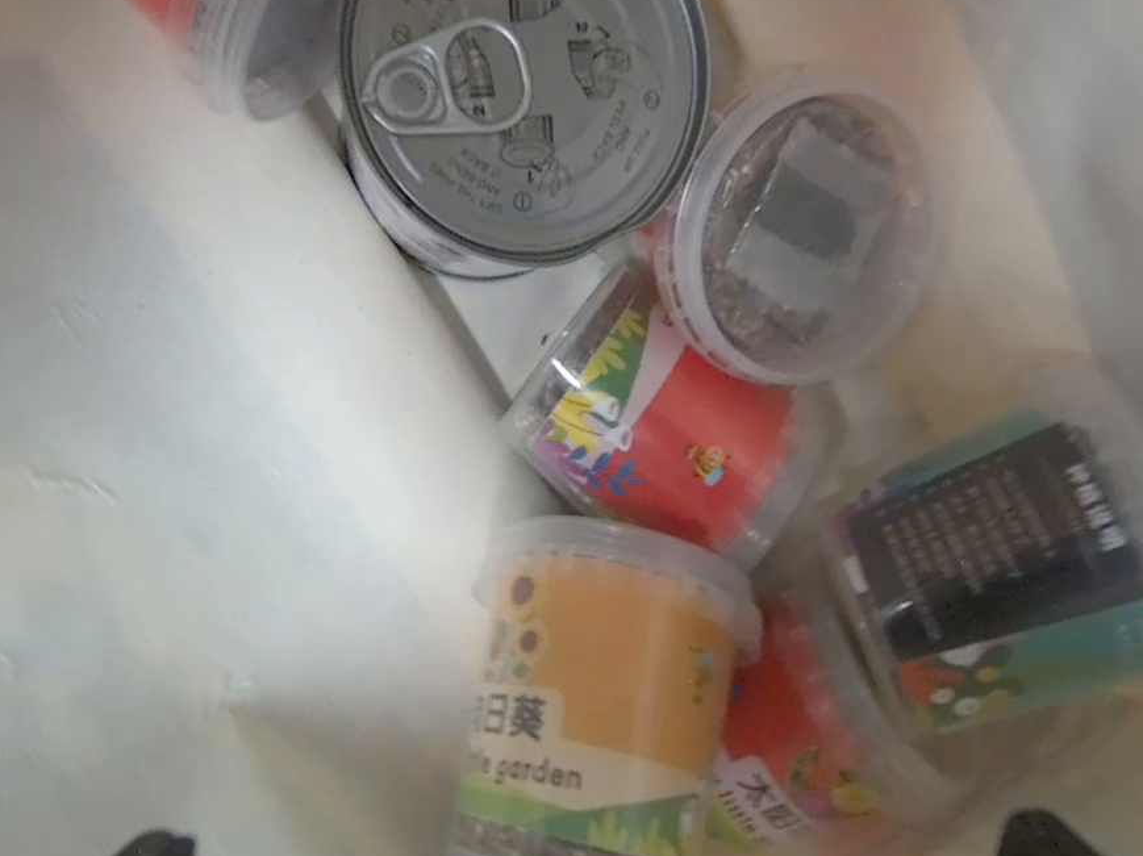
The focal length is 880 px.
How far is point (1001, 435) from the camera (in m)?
0.20
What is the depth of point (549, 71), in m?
0.18
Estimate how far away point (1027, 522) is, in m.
0.19
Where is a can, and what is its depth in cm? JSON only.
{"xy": [528, 62], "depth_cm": 18.0}
